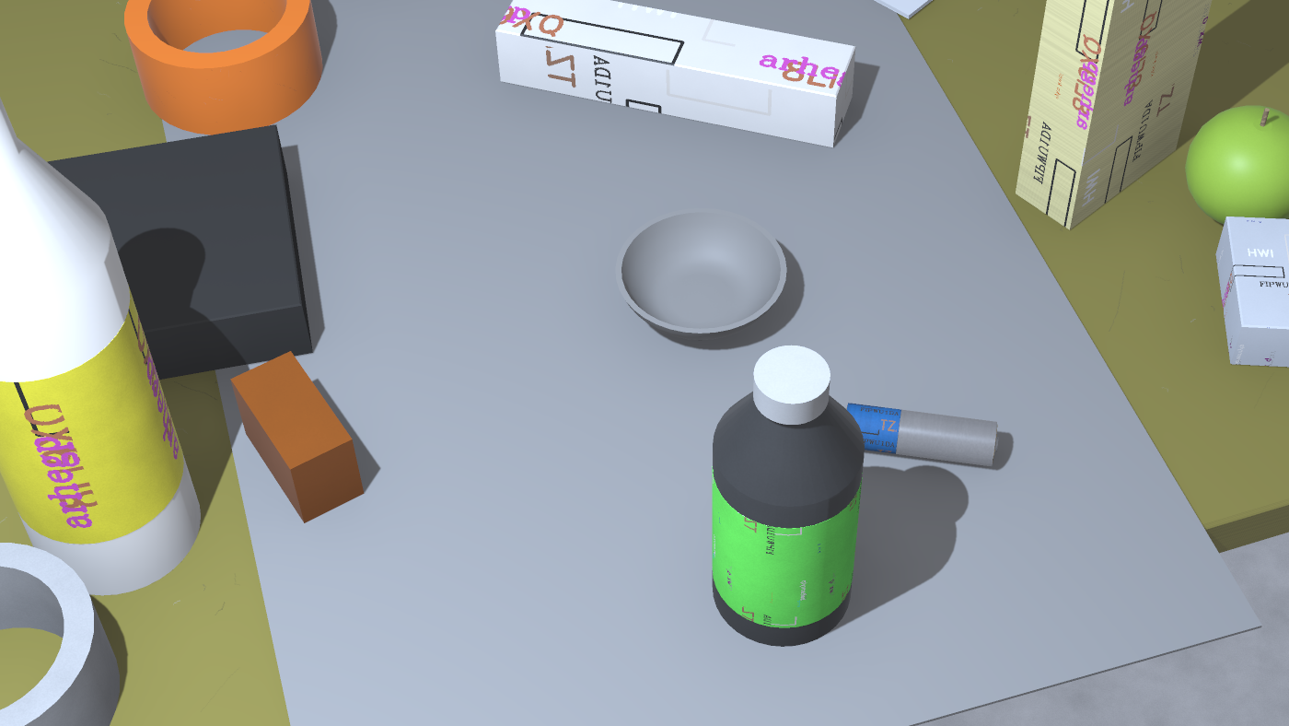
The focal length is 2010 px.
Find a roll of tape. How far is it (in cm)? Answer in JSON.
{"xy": [226, 77], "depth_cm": 106.9}
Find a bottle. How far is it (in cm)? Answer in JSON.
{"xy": [785, 503], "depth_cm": 79.9}
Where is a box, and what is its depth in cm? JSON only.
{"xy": [679, 65], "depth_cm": 107.1}
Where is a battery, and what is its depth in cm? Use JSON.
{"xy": [926, 434], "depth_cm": 92.8}
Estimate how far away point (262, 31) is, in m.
1.155
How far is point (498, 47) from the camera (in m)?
1.102
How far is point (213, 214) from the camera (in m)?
1.008
